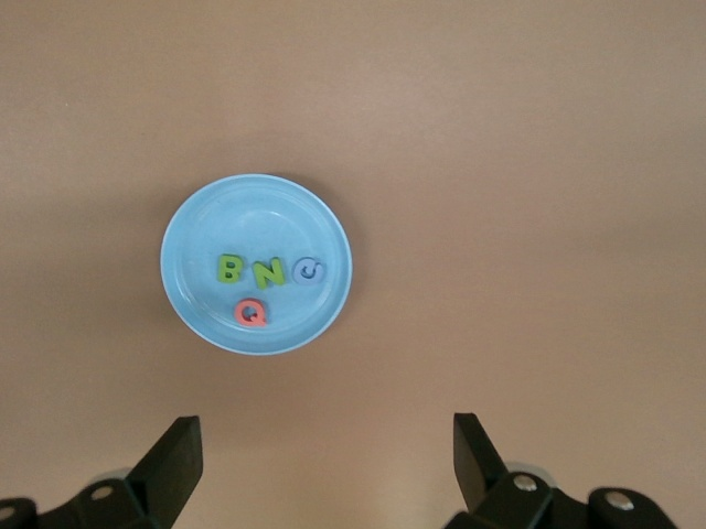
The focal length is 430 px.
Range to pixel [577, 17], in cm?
43 centimeters.
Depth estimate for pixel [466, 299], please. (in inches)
20 inches.
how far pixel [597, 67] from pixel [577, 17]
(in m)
0.05 meters.
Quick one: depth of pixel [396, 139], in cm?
45 centimeters.
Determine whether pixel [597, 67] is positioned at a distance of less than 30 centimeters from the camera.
No.
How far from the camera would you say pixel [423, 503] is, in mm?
577 millimeters.
